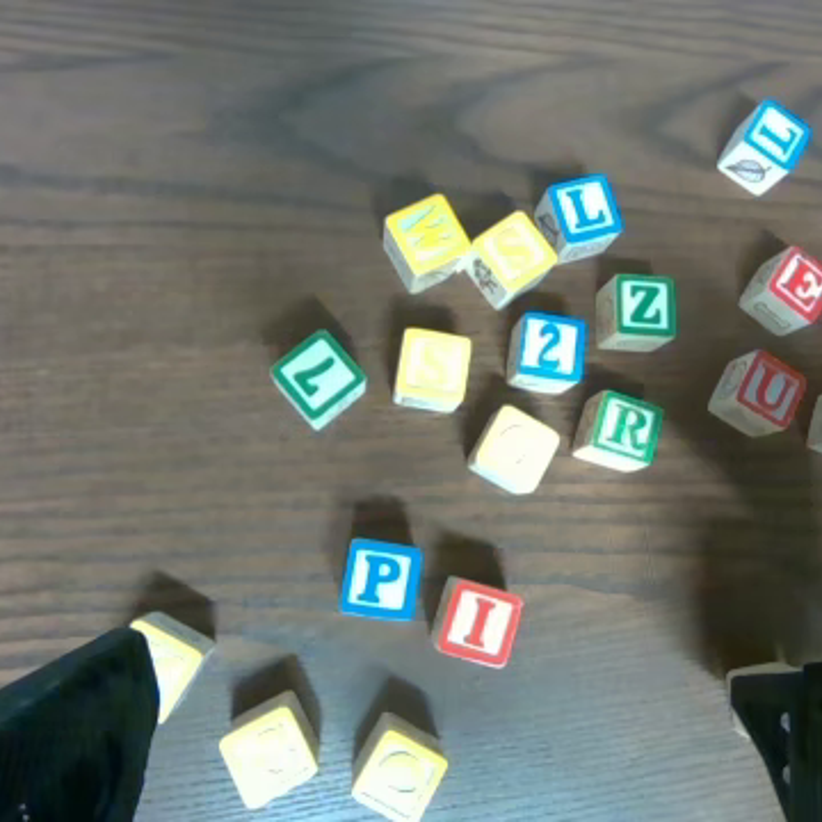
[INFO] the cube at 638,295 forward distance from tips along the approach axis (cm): 27.0
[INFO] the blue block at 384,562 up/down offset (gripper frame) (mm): 122 down
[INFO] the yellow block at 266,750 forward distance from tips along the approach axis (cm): 13.2
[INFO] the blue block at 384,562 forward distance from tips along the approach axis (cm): 18.1
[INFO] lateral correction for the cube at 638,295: right
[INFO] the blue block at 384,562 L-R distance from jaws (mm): 49 to the left
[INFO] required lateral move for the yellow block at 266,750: left
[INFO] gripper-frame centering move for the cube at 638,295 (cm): 6.4 to the right, then 3.3 down
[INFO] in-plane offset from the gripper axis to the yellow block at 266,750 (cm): 9.3 to the left, then 17.6 down
